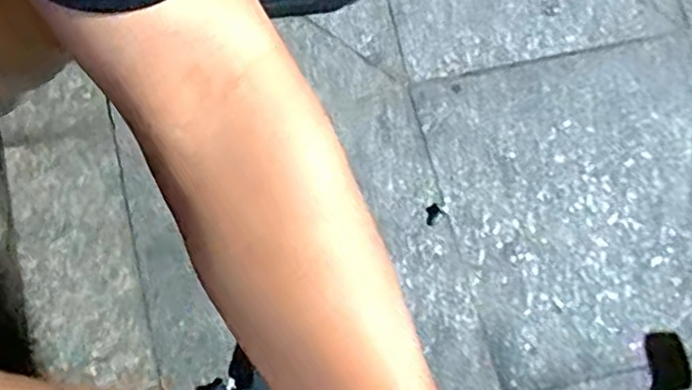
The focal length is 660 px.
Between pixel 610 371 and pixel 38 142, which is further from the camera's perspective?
pixel 610 371

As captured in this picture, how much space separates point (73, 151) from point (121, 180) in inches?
2.20

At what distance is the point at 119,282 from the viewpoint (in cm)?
59.6

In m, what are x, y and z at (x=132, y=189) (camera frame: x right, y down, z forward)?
(-0.205, -0.005, 0.605)

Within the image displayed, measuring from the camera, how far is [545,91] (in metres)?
0.708

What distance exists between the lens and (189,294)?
606 millimetres

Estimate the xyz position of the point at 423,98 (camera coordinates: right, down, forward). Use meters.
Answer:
(0.072, -0.098, 0.679)

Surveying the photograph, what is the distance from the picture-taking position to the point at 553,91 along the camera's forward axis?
0.710 m

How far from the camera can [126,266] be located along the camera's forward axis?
23.57 inches

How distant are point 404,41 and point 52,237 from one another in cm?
39.8

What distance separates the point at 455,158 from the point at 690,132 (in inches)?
9.15

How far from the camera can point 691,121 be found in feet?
2.398

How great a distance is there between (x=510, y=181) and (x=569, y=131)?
80 mm

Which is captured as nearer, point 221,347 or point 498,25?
point 221,347

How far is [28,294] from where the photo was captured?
572 millimetres

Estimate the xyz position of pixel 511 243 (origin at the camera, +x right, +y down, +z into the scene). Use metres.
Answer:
(0.148, 0.042, 0.679)

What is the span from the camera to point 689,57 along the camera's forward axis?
0.744m

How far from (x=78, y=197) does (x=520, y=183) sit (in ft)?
1.400

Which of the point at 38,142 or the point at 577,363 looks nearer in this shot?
the point at 38,142

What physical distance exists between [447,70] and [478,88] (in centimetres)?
3.5

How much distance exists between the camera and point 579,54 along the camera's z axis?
2.374ft
